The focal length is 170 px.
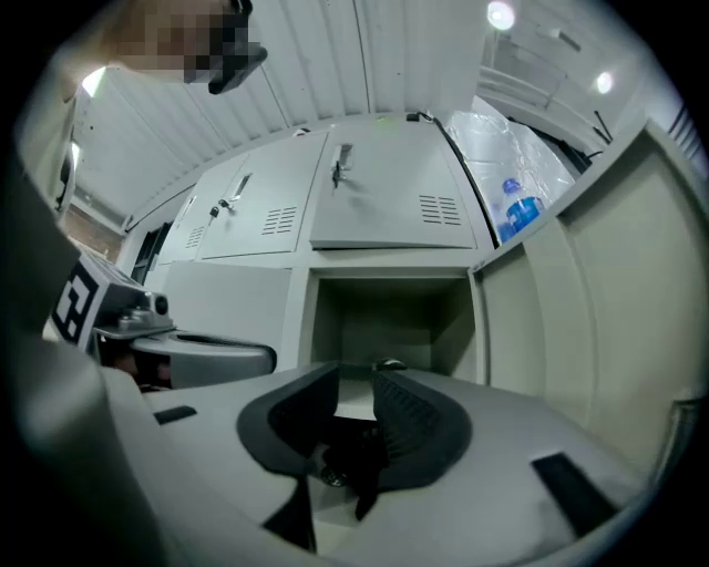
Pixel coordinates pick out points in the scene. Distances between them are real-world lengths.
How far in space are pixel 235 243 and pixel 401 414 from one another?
38.4cm

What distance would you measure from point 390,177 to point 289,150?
1.102ft

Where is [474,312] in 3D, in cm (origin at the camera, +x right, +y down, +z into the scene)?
(16.3, 4.3, 19.8)

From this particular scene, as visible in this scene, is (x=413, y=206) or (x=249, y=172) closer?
(x=413, y=206)

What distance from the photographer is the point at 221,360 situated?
9.0cm

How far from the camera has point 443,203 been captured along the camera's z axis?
0.251 metres

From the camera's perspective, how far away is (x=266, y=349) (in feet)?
0.397

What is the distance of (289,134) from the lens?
43.65 inches

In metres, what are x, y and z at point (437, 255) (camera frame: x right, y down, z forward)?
(0.120, -0.039, 0.228)

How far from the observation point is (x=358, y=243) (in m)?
0.238

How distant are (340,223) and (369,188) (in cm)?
8.7

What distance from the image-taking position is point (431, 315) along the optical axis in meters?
0.556

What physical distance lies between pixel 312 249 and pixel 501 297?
271mm

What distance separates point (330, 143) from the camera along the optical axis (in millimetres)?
369

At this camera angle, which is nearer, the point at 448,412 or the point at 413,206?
the point at 448,412

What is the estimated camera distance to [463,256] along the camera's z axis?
0.221 meters

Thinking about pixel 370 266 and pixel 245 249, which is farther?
pixel 245 249
